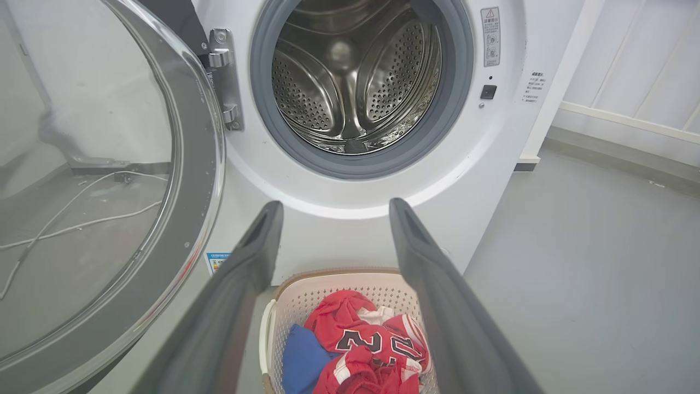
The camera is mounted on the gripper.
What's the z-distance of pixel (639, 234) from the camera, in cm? 90.9
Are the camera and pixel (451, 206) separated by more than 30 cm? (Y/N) Y.
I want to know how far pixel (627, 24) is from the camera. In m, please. 1.226
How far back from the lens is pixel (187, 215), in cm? 31.7
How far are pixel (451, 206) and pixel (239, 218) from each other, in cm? 41.5
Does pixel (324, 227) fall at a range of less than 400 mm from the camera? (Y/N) N.
